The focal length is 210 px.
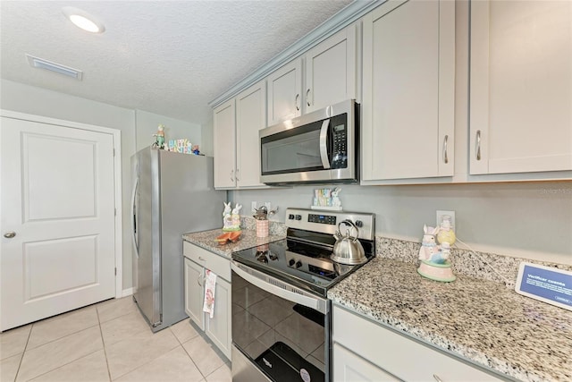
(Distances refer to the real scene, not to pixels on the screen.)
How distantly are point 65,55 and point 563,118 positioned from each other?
9.19 ft

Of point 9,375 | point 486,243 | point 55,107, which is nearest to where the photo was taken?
point 486,243

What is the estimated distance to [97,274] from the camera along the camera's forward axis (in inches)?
95.9

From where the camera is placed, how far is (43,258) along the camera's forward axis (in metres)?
2.13

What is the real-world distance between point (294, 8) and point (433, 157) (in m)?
1.10

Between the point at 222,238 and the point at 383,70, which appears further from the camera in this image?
the point at 222,238

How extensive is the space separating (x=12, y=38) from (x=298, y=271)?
2.39m

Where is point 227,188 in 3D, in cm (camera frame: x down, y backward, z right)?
(-3, -215, -60)

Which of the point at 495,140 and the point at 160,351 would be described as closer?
the point at 495,140

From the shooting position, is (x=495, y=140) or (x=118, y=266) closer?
(x=495, y=140)

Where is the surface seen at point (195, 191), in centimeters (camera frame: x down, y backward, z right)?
(0, -221, -95)

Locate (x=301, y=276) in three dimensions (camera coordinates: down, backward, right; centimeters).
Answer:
(42, -102, 8)

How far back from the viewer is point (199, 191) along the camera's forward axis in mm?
2244

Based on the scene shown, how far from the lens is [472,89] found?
0.82 meters

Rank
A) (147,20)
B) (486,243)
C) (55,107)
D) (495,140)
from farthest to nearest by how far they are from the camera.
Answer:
(55,107)
(147,20)
(486,243)
(495,140)

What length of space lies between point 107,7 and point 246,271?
66.4 inches

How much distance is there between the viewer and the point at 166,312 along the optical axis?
1.99m

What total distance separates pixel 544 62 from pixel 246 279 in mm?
1557

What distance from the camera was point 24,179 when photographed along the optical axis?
2.04 metres

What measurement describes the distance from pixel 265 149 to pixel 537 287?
1.55m

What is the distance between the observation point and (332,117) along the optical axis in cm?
118

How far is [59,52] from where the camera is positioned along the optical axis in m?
1.55

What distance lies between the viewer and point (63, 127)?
7.30 ft
